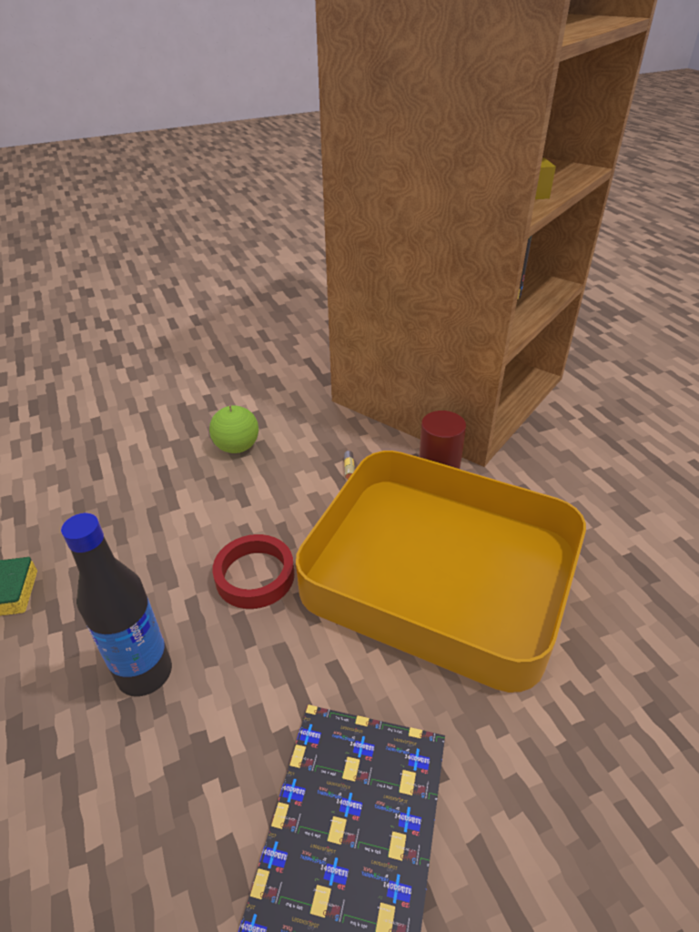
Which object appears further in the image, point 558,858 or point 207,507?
point 207,507

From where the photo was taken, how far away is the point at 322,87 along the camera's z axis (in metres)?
0.74

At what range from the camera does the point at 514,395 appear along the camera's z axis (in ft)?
3.39

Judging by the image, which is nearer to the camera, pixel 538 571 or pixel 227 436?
pixel 538 571

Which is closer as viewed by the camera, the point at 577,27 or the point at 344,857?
the point at 344,857

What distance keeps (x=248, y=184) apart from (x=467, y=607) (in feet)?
5.50

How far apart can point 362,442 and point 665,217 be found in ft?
4.18

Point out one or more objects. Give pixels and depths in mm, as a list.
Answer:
- bin (445, 567): 770 mm
- cylinder (442, 438): 830 mm

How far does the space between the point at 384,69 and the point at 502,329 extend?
1.053 ft

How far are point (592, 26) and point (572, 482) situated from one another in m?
0.56

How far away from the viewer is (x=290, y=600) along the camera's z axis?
2.428 feet

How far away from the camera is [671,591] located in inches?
29.20

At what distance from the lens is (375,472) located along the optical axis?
0.87 meters

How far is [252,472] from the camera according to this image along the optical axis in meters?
0.91

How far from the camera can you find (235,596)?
719 millimetres

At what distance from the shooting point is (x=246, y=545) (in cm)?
78.3

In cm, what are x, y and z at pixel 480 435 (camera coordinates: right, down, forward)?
(18.8, -4.4, 88.7)

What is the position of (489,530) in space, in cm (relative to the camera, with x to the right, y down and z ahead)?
(18.5, 8.5, 81.7)
